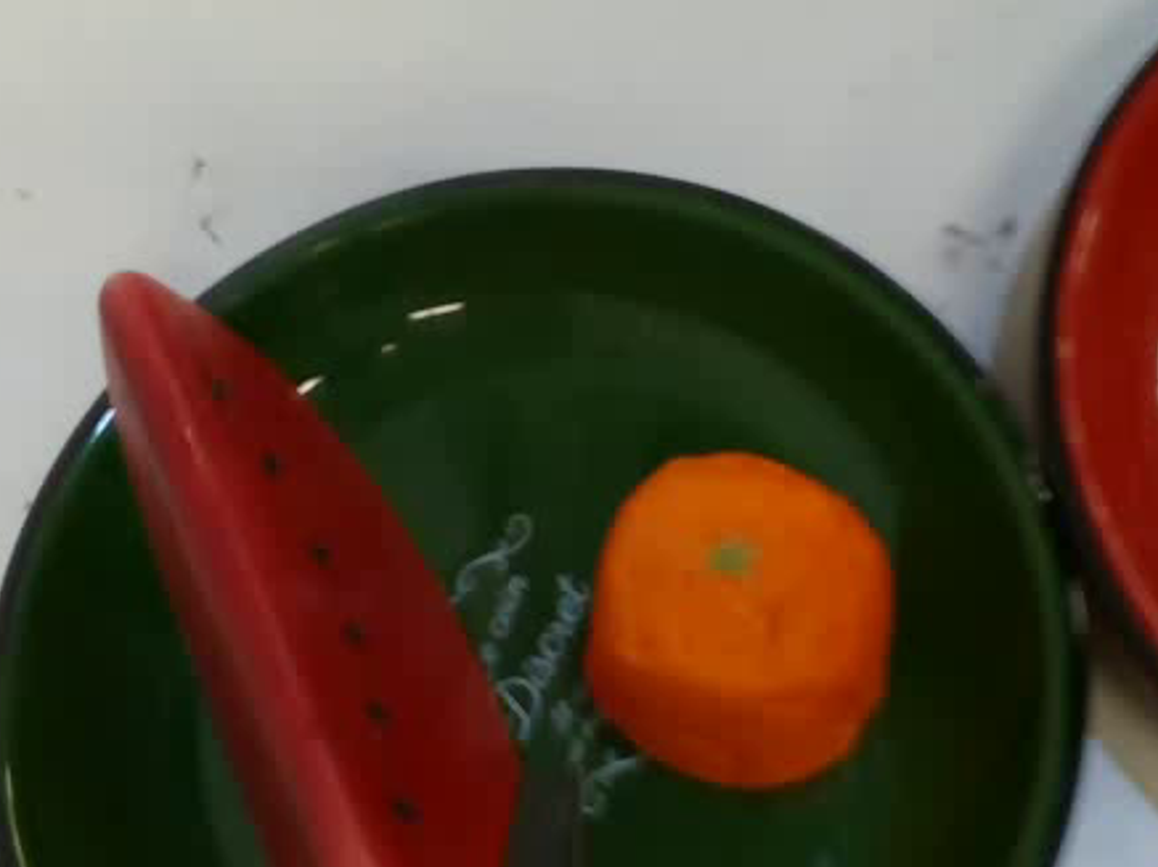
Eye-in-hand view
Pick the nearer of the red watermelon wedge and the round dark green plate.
red watermelon wedge
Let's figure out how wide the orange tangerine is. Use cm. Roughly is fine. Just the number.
6
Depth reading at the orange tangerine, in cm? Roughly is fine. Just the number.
29
